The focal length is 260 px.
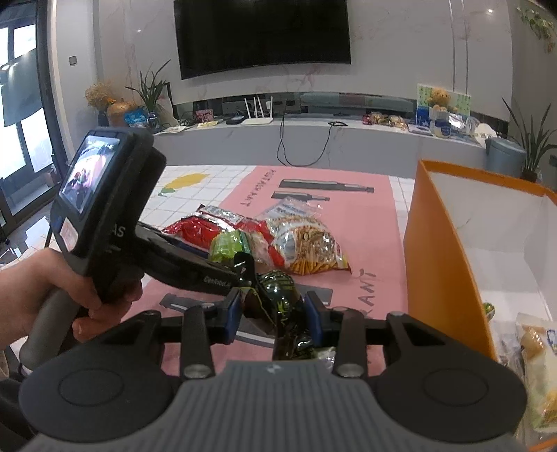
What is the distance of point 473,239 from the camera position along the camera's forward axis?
27.0cm

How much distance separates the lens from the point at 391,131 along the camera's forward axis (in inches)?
49.32

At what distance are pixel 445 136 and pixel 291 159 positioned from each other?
0.938 meters

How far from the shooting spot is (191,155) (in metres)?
1.703

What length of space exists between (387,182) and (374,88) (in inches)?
49.66

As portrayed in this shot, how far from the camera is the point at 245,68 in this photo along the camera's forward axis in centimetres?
148.9

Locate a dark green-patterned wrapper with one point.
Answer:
[278,292]

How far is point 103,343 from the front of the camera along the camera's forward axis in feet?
0.203

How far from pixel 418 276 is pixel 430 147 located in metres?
1.349

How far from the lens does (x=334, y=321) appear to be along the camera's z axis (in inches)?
3.67

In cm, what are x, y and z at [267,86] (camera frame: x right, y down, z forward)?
(-4.9, -98.2, 153.9)

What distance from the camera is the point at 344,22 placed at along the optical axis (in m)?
1.082

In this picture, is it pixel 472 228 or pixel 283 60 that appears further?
pixel 283 60

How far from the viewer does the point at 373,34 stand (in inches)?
44.73

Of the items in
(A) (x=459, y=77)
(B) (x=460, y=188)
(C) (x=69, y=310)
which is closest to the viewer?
(C) (x=69, y=310)

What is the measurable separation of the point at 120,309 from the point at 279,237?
0.167 m

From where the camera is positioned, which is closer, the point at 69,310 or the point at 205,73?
the point at 69,310

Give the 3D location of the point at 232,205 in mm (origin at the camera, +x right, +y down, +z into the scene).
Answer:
(-69, -47, 423)
